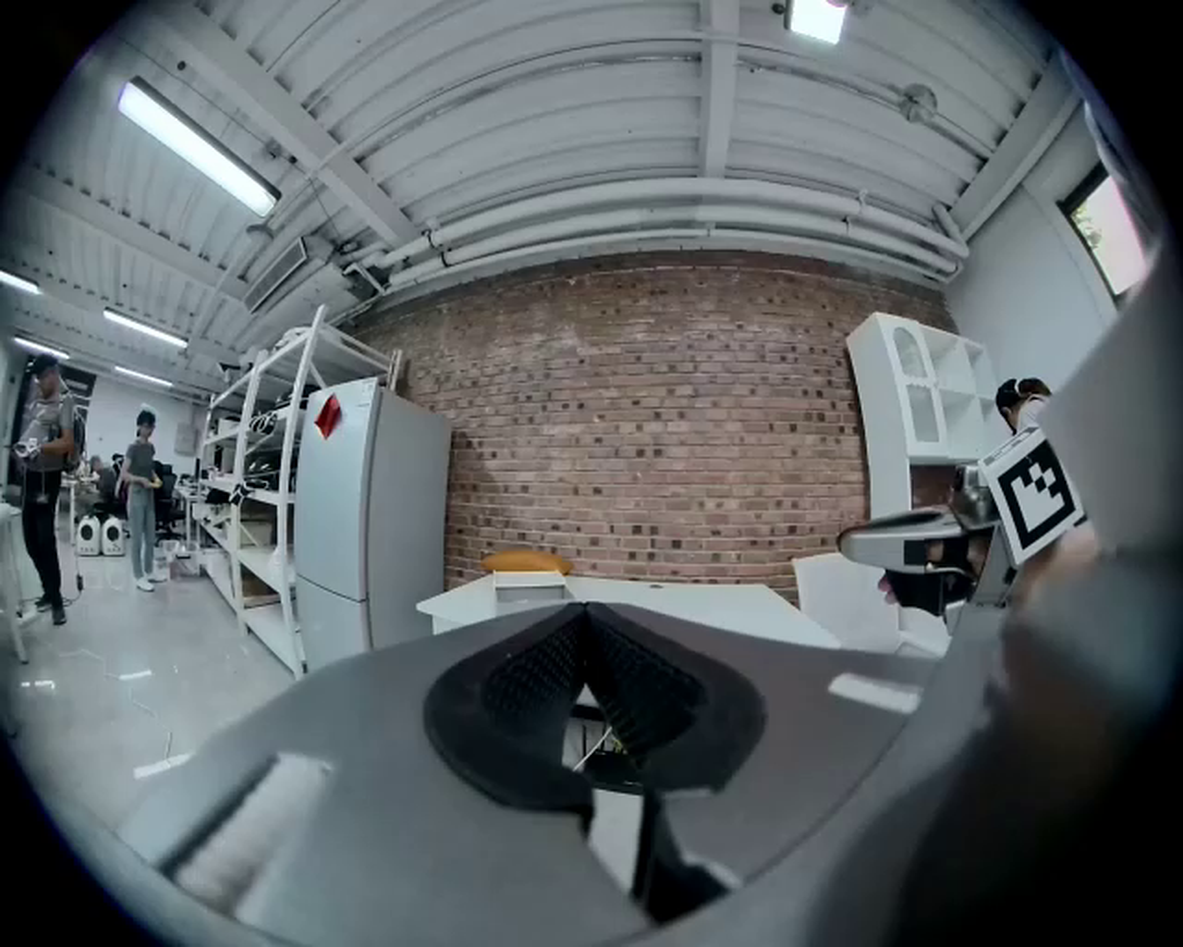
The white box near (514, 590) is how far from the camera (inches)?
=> Close to 34.4 inches.
